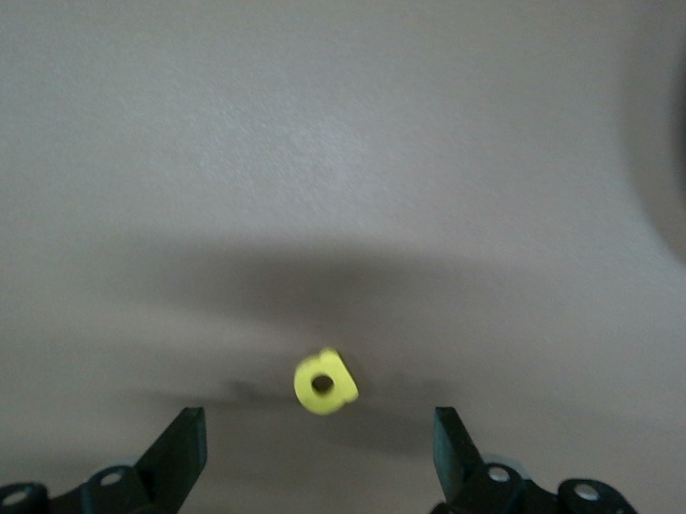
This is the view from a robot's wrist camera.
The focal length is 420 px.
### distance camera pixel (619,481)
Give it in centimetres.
21.3 cm

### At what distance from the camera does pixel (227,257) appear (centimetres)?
18.5 cm

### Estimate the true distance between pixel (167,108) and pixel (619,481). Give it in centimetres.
28.4 cm

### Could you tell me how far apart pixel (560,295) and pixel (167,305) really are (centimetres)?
18.4 cm

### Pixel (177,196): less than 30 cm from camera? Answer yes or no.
Yes

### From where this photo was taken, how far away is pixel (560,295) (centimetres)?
20.0 cm

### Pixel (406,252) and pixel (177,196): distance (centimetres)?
10.5 cm

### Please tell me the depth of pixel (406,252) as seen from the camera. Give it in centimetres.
19.2 cm

